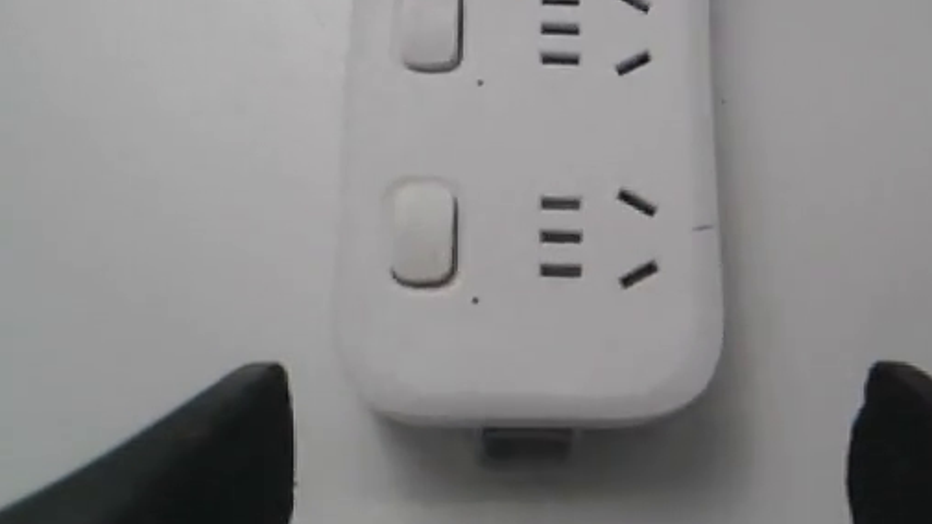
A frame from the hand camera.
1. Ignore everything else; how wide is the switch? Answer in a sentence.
The real-world width of the switch is close to 1.2 centimeters.
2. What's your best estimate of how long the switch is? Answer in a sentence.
The longest measurement of the switch is around 2.0 centimeters.
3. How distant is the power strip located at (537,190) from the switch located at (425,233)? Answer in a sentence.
Between the switch and the power strip, the distance is 2.3 centimeters.
